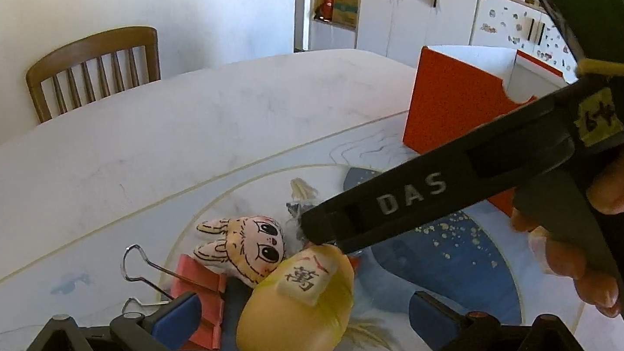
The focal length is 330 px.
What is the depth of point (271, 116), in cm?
36.2
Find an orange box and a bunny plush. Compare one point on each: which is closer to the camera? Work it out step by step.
Orange box: at (453, 105), depth ≈ 26.5 cm
Bunny plush: at (251, 244), depth ≈ 18.4 cm
Depths: 18.4 < 26.5
Closer: bunny plush
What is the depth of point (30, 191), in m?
0.250
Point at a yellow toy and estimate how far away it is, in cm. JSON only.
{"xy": [294, 321], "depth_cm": 12.4}
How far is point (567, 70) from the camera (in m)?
1.234
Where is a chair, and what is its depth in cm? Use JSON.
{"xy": [99, 50], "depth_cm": 77.0}
